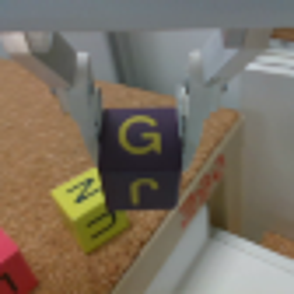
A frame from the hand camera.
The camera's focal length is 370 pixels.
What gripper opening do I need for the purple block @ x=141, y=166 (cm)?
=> Close to 4.1 cm.
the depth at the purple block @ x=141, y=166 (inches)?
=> The depth is 7.3 in.
